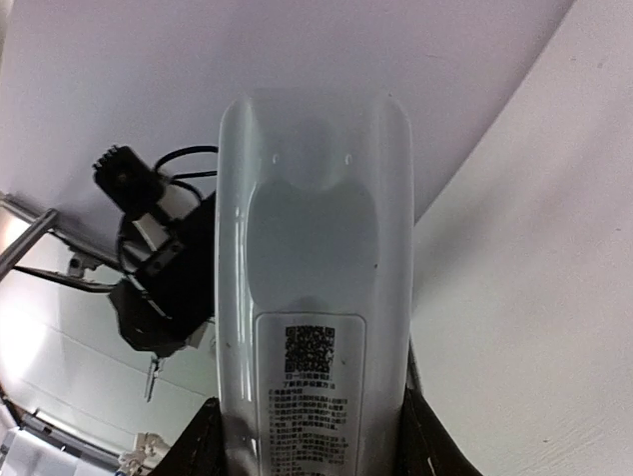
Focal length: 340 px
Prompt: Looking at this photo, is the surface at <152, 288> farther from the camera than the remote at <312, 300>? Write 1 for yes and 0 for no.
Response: 1

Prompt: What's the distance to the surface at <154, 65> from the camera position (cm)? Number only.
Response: 51.3

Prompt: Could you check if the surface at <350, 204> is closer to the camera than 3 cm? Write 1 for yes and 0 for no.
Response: 0

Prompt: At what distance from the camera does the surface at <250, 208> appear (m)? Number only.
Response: 0.077

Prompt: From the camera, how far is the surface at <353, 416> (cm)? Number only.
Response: 7.3

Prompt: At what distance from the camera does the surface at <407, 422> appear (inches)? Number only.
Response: 3.0

